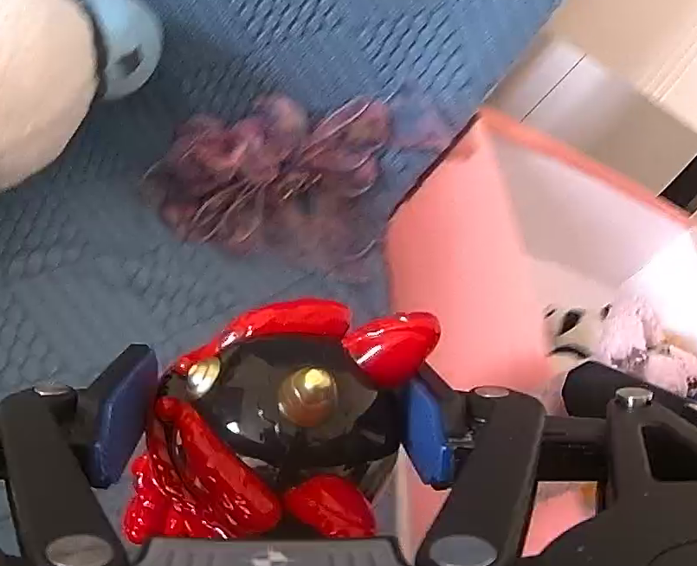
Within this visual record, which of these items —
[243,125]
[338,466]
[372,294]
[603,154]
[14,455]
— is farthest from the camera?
[603,154]

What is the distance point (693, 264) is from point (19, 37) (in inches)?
23.35

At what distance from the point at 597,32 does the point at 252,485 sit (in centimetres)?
44.9

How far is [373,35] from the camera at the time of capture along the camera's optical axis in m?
0.39

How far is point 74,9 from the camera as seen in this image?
0.30 meters

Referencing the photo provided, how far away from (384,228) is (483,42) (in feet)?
0.55

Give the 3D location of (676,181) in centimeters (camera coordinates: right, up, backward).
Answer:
(35.5, 9.9, -62.5)

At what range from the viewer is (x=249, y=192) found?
0.42 m

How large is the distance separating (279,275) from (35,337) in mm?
168

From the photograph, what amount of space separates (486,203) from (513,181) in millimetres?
116

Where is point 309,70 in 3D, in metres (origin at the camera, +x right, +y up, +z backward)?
(-0.025, 0.142, -0.417)

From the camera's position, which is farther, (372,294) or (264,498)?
(372,294)

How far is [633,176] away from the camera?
0.86 metres

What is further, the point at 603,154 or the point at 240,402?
the point at 603,154

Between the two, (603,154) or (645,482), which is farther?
(603,154)

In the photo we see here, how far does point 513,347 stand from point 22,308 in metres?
0.27

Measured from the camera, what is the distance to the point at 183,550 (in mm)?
63

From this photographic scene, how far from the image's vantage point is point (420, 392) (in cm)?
12.4

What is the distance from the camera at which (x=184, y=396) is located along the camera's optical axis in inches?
5.12

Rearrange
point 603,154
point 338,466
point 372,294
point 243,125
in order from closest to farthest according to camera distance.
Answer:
point 338,466, point 243,125, point 372,294, point 603,154

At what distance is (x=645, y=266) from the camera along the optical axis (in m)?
0.62

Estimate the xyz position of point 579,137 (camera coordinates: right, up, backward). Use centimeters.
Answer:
(38.9, 23.3, -101.2)

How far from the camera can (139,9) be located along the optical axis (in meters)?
0.33
